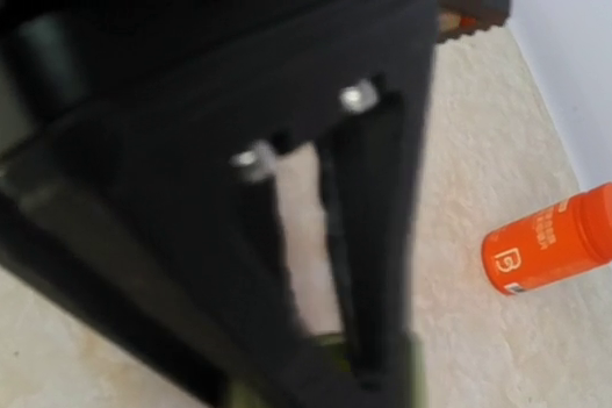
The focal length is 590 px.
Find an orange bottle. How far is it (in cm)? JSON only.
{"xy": [588, 231], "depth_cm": 36.4}
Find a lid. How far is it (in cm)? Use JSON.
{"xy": [609, 214], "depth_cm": 35.4}
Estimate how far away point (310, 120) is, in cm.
7.1
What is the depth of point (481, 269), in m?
0.434
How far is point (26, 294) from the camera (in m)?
0.245
